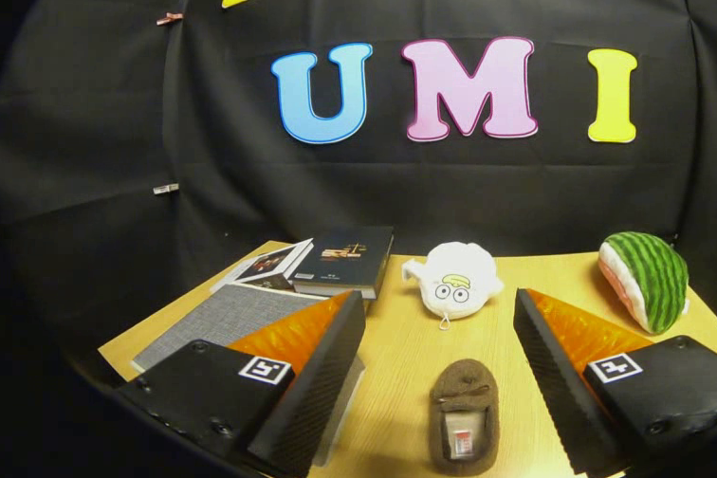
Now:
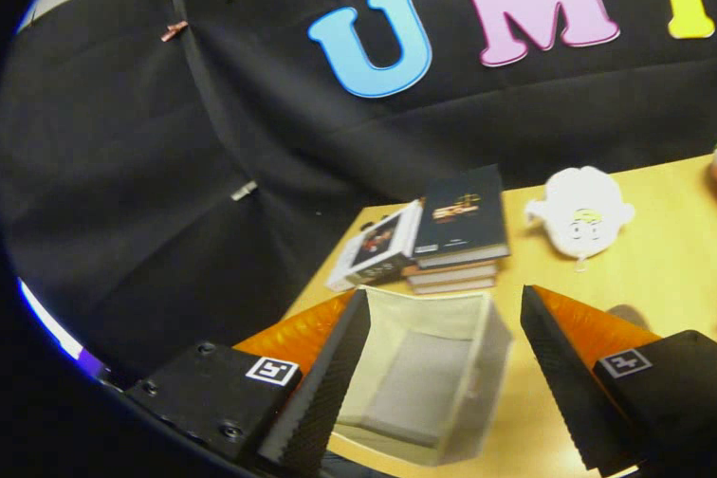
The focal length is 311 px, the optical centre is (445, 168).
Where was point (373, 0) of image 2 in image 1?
[334, 53]
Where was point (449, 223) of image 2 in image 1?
[331, 261]
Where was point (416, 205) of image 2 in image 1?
[309, 242]
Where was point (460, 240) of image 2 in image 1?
[335, 276]
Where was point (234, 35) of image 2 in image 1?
[213, 45]
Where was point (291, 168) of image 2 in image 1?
[214, 184]
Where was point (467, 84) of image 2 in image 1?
[388, 152]
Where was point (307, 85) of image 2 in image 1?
[254, 113]
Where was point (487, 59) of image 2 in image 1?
[411, 133]
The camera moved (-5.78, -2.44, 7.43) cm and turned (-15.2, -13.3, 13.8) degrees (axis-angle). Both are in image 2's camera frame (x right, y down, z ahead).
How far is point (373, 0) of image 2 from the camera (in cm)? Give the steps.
Same point in image 1: (334, 53)
Lens distortion: too large to triangulate
Depth ≈ 66.9 cm
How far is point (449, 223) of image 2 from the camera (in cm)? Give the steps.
Same point in image 1: (331, 261)
Lens distortion: too large to triangulate
Depth ≈ 55.6 cm
